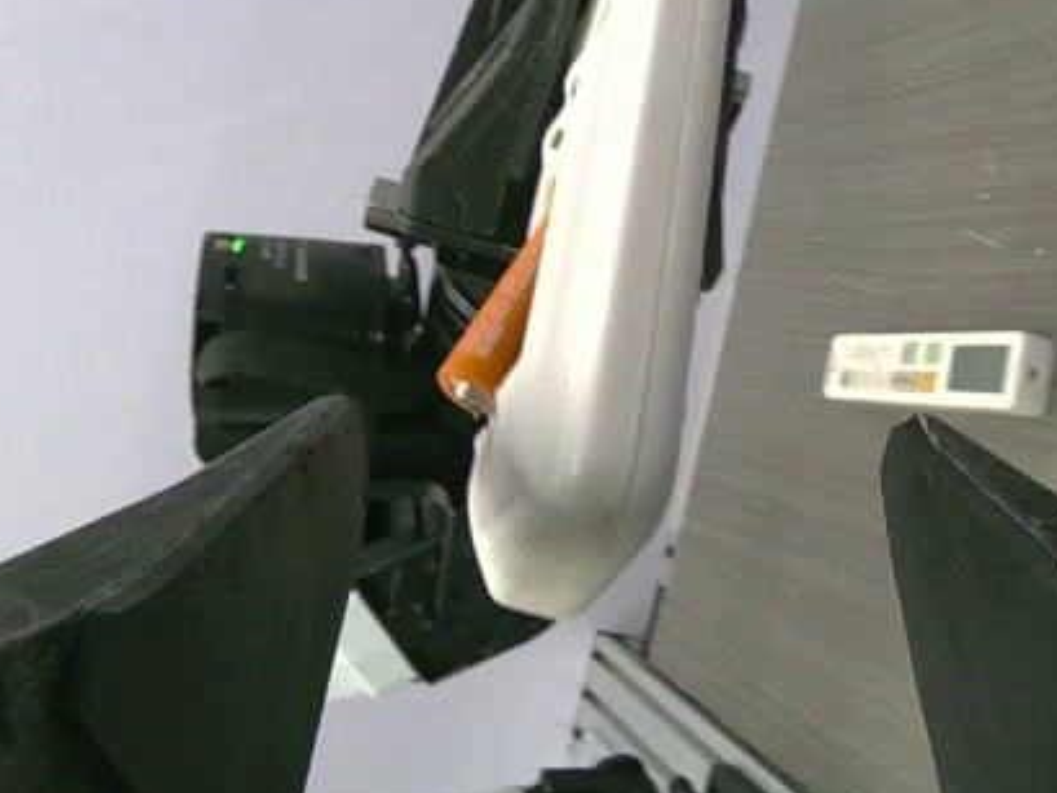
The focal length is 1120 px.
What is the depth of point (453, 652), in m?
0.363
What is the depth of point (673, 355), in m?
0.142
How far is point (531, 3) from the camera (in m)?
0.200
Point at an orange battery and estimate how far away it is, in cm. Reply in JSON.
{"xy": [481, 360], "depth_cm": 16.0}
